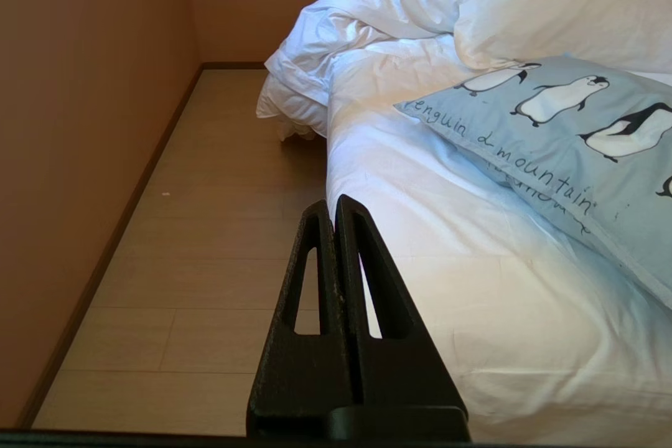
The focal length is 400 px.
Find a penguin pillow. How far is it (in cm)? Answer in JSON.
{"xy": [574, 129], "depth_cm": 53.6}
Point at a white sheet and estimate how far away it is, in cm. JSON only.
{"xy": [565, 349], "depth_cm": 45.6}
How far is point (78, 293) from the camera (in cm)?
119.2
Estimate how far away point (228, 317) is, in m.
1.194
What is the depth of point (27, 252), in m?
0.980
